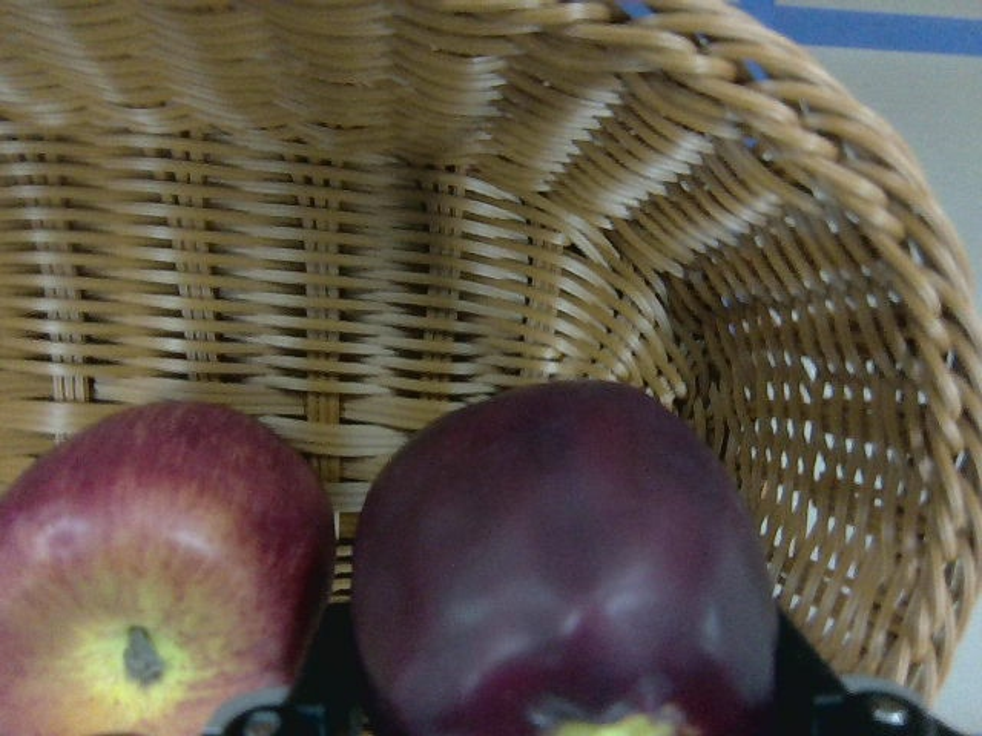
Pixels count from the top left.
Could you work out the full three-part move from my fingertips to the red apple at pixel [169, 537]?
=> 0.072 m left, 0.029 m up, 0.024 m back
